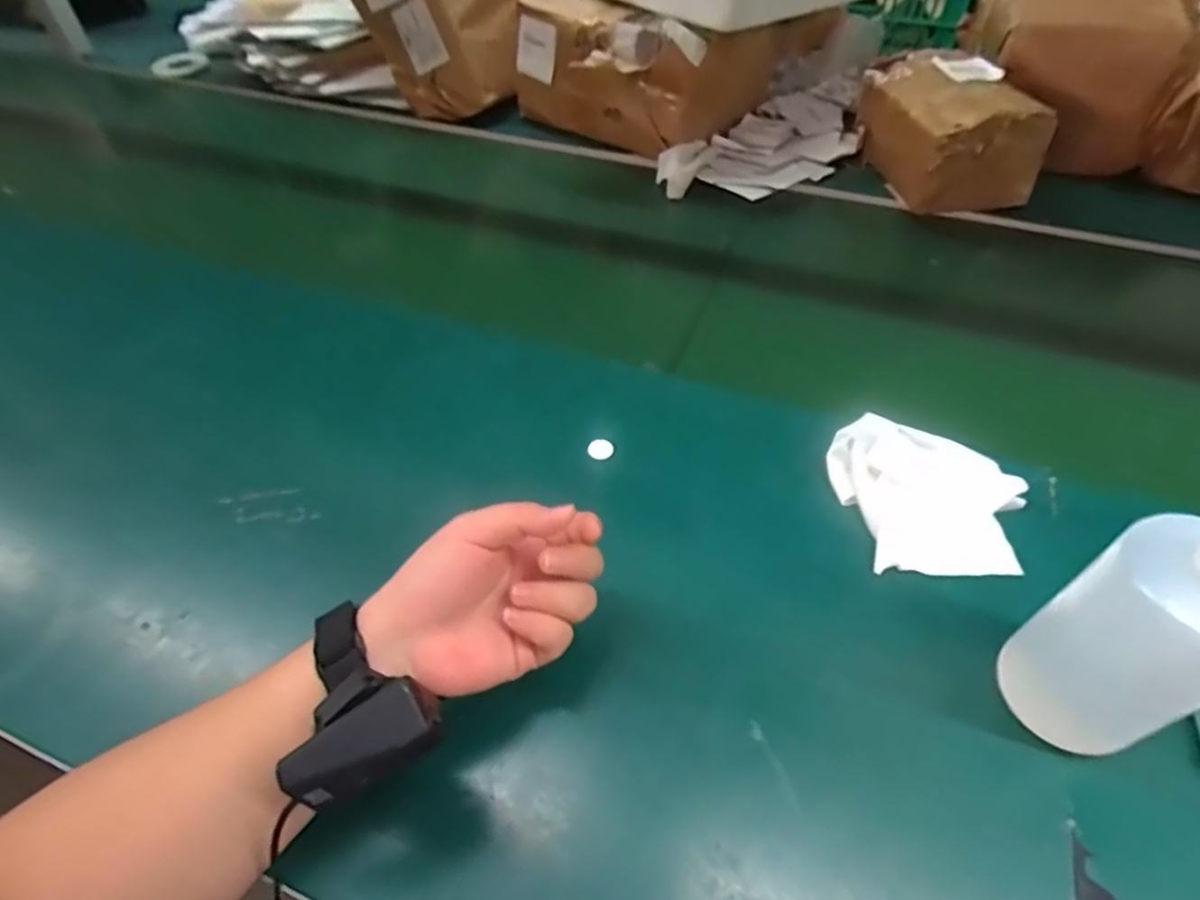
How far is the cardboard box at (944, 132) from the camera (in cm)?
79.7
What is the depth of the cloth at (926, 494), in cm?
48.1
